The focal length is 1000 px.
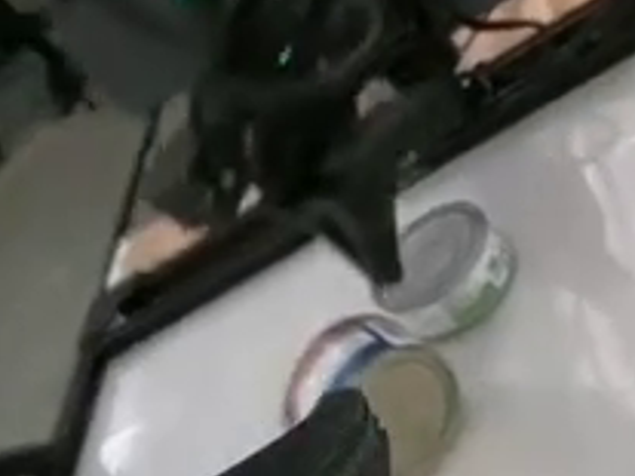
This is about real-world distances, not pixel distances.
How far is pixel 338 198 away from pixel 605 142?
0.223 meters

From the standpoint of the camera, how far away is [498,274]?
1.936ft

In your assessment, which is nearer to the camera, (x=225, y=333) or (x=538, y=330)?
(x=538, y=330)

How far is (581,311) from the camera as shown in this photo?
21.22 inches

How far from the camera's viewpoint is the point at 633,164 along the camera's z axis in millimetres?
595

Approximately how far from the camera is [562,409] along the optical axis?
1.641 feet

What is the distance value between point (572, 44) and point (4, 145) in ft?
14.954

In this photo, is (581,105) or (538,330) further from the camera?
(581,105)

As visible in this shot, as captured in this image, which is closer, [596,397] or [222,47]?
[222,47]

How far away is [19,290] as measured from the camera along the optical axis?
3.724m

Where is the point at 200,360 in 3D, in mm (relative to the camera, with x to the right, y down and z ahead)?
(-84, 94, 790)

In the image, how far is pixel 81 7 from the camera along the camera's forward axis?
0.429m

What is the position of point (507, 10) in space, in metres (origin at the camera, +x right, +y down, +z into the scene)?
(0.161, -0.192, 0.830)

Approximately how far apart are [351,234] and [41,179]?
407.5 centimetres

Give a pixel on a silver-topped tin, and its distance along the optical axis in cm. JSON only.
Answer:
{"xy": [449, 274], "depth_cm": 58.9}

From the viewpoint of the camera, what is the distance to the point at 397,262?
1.783 feet

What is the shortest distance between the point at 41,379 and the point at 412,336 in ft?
8.773

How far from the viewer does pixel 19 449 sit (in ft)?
2.641
